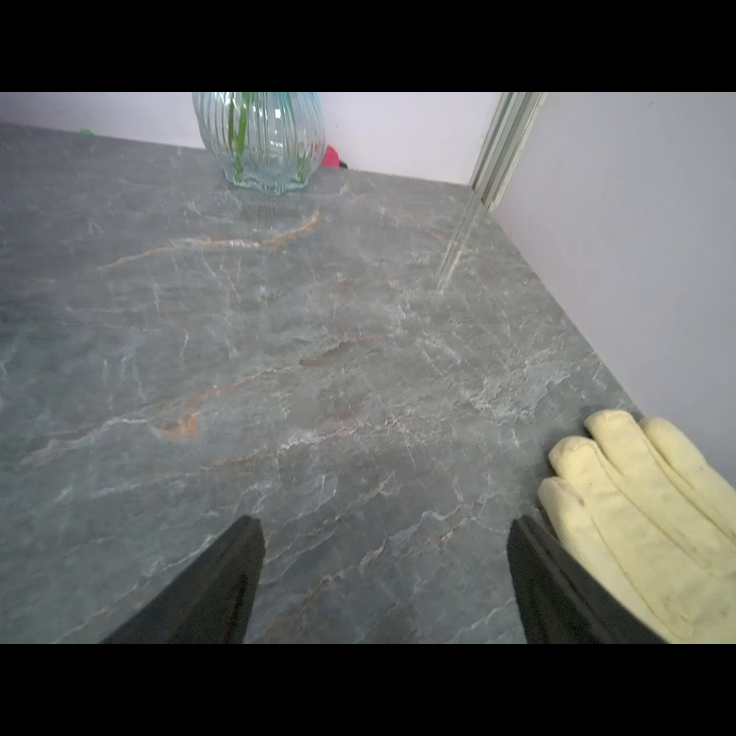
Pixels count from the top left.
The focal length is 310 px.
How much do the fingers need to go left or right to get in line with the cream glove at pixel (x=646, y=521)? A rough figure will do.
Right: 148 millimeters

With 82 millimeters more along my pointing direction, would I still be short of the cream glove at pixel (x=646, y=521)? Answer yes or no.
No

